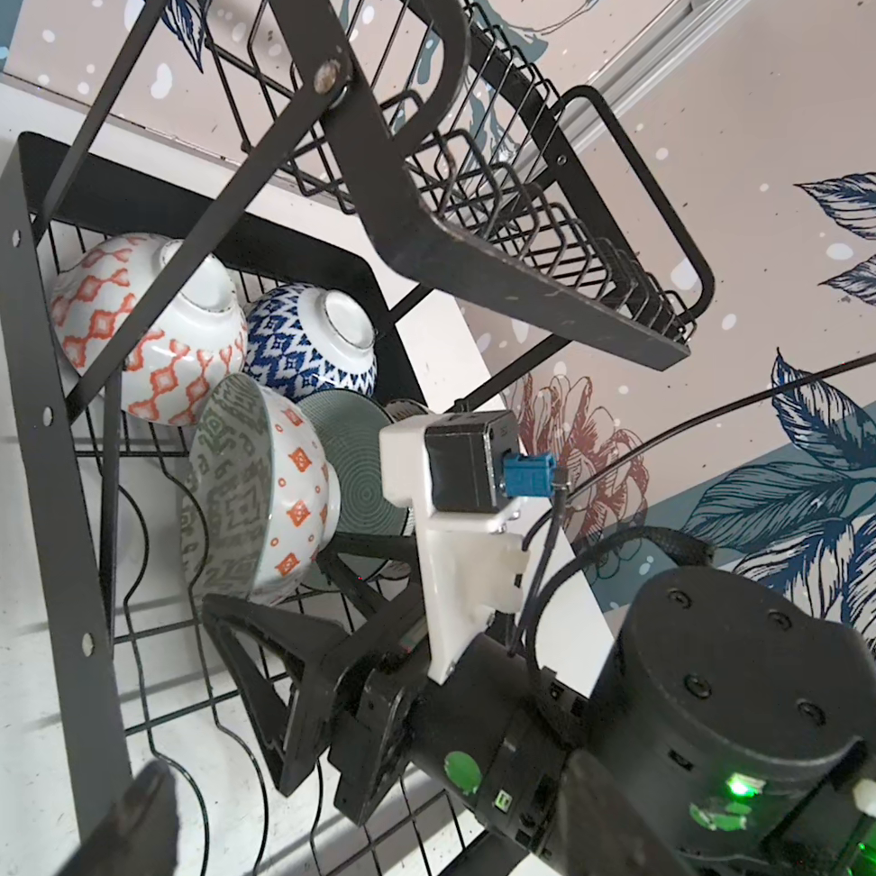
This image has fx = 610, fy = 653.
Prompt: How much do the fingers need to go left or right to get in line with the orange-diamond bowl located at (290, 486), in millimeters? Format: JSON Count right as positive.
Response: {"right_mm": -35}

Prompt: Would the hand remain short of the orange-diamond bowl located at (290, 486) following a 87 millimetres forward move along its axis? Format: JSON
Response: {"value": true}

